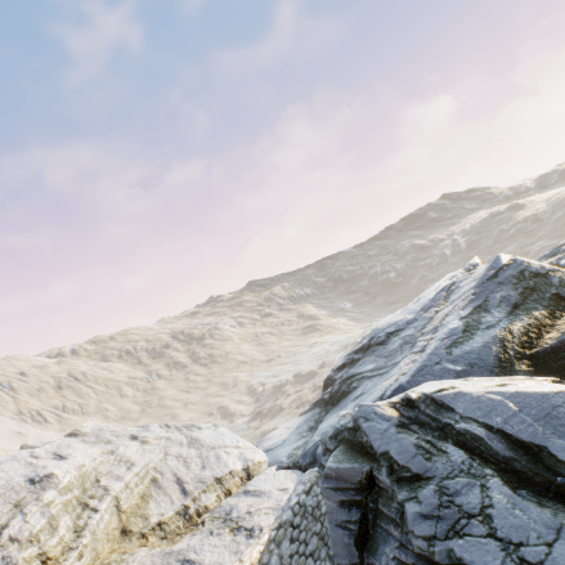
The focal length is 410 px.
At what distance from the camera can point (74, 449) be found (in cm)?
1558

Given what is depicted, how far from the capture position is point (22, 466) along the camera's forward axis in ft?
47.6

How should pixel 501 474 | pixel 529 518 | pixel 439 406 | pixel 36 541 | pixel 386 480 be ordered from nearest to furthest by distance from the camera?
pixel 529 518 → pixel 501 474 → pixel 386 480 → pixel 439 406 → pixel 36 541

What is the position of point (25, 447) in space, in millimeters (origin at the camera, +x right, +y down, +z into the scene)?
(-10911, 7061, 16664)

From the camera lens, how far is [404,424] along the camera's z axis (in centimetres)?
854

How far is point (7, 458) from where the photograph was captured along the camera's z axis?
15369 millimetres

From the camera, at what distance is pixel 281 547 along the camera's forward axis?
8740 millimetres

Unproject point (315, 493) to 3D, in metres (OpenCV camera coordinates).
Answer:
(0.91, 5.79, 10.70)

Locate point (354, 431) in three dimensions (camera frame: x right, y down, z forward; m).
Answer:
(1.72, 3.61, 9.55)

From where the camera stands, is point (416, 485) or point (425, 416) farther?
point (425, 416)

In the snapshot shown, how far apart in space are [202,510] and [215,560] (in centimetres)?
360

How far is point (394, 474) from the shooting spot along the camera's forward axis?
7851 mm

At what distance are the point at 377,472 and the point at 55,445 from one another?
14.1 metres

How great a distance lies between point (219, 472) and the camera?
556 inches

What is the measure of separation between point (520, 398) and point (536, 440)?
3.01ft

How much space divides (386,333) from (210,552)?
1036 centimetres

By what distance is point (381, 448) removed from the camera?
8213mm

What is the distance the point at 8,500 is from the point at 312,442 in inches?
384

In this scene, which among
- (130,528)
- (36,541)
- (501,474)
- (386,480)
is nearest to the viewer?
(501,474)

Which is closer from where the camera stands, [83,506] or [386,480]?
[386,480]

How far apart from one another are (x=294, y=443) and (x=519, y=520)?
11.3m

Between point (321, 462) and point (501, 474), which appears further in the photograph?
point (321, 462)

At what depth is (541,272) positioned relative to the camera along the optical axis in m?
14.1
